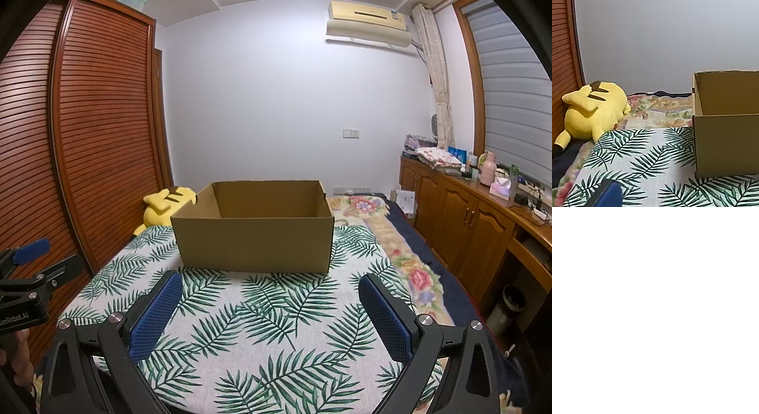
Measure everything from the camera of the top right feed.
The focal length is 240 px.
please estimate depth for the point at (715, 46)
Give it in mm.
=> About 2047 mm.
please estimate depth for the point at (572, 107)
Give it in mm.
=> About 1032 mm.
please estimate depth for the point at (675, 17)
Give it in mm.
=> About 1991 mm.
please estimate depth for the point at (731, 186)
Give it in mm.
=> About 368 mm.
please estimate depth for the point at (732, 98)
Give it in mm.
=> About 571 mm.
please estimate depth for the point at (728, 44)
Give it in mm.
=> About 2025 mm.
